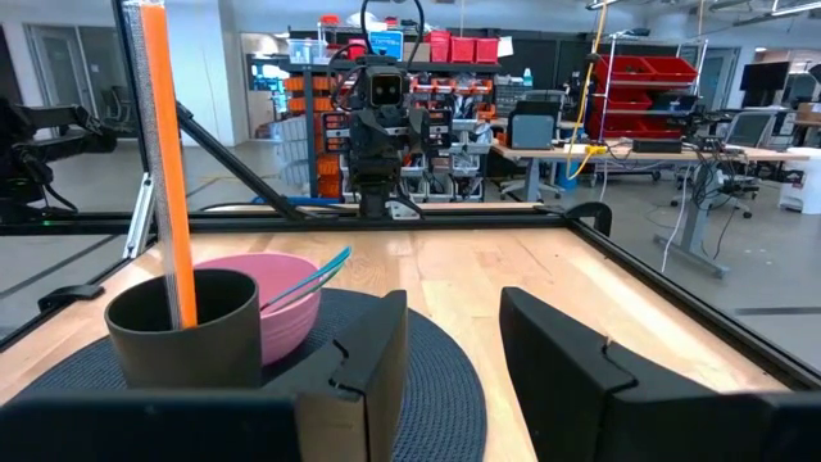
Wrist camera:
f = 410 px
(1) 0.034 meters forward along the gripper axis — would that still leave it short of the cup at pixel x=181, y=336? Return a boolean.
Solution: true
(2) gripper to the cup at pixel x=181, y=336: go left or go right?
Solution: left
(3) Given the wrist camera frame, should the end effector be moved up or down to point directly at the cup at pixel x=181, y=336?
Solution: down
